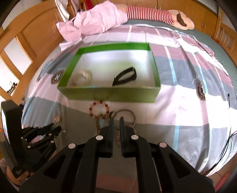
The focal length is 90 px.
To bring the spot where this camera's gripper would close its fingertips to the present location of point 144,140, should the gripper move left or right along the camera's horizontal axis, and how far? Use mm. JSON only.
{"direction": "right", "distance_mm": 22}

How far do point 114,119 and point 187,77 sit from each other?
1.000 ft

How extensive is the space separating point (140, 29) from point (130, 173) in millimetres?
757

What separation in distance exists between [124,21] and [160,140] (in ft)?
2.69

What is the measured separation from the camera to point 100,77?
1.020 feet

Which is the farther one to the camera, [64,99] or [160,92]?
[64,99]

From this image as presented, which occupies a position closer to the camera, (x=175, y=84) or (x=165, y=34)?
(x=175, y=84)

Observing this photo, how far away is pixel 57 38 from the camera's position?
1.575 feet

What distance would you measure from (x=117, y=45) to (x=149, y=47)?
117mm

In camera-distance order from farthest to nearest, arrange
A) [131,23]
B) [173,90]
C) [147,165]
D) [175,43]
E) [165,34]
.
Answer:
[131,23]
[165,34]
[175,43]
[173,90]
[147,165]

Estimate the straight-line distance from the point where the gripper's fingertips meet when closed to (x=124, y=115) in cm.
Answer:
11.0

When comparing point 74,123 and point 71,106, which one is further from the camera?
point 71,106

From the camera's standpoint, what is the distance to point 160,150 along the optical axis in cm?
5.6

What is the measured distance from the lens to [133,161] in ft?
0.57

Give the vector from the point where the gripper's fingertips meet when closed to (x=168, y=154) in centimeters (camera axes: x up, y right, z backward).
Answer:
(-0.7, 3.8, 7.9)

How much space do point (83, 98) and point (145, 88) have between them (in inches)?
6.94

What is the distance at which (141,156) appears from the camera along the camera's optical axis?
0.05m

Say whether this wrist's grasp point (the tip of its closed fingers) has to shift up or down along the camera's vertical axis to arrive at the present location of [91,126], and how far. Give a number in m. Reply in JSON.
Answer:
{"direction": "down", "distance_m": 0.044}

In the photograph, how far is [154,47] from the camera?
379mm

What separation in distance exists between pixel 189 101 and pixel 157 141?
16.6cm

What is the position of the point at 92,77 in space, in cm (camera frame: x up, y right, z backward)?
(7.0, -8.7, -31.6)

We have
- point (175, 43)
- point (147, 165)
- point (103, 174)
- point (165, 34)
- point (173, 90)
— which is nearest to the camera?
point (147, 165)

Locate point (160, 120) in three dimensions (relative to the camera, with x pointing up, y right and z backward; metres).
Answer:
(-0.062, 0.113, -0.215)

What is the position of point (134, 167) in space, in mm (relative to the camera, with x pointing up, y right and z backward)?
(-166, 41, -166)

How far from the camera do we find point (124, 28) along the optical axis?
0.55 meters

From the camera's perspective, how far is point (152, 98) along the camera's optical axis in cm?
22.4

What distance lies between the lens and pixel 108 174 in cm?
16.2
